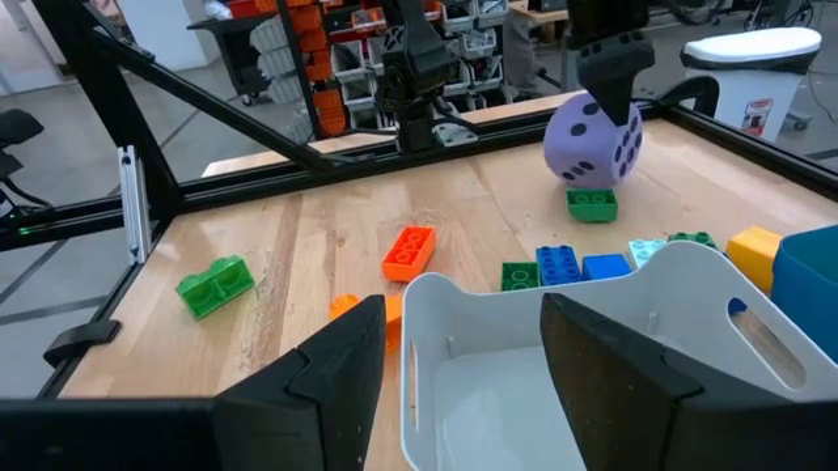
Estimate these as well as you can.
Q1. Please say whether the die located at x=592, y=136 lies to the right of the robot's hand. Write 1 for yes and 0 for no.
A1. 1

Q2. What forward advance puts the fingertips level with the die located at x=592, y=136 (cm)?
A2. 34.0

